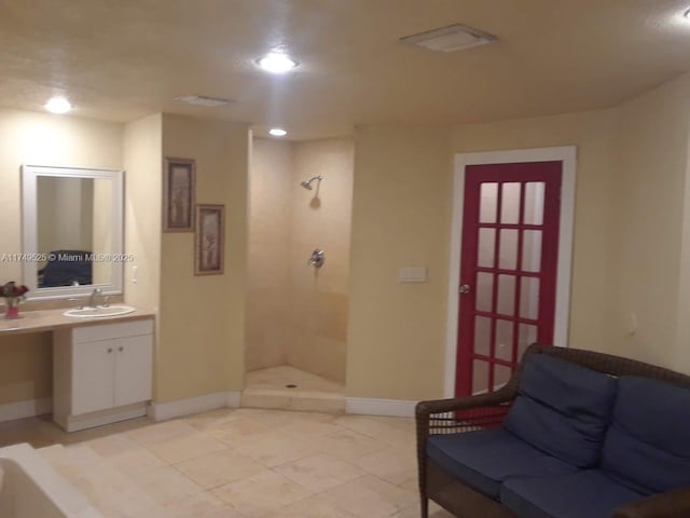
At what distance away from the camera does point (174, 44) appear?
252cm

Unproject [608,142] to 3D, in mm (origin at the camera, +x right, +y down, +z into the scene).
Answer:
(1649, -725, 3703)

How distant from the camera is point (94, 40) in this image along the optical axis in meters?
2.48

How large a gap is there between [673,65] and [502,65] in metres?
0.74

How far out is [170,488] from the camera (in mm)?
3377

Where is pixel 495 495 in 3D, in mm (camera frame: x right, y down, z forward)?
(659, 1038, 2596)

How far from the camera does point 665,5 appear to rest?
194 cm

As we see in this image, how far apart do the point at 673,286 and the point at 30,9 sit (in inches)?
117

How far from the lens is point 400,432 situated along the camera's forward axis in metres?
4.33

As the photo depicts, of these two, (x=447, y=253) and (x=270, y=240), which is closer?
(x=447, y=253)

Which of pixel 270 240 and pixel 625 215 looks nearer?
pixel 625 215

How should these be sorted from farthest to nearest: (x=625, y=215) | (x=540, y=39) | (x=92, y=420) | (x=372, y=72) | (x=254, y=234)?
1. (x=254, y=234)
2. (x=92, y=420)
3. (x=625, y=215)
4. (x=372, y=72)
5. (x=540, y=39)

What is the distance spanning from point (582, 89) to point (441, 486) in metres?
2.20

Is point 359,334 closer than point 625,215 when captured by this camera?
No

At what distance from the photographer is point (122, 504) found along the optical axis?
313 cm

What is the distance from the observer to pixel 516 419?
3.14 m

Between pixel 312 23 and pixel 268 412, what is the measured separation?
10.8 ft

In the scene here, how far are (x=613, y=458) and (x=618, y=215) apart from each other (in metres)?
1.57

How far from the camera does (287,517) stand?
3.09 m

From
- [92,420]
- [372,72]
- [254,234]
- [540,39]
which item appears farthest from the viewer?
[254,234]

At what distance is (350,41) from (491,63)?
2.30 feet

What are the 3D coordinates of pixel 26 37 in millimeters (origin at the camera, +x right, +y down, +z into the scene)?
(-1325, -922, 2463)

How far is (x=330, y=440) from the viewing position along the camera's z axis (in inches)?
163
